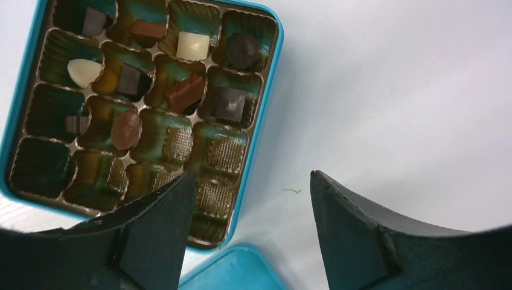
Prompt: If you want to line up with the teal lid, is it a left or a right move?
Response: left

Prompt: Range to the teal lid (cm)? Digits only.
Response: 23.6

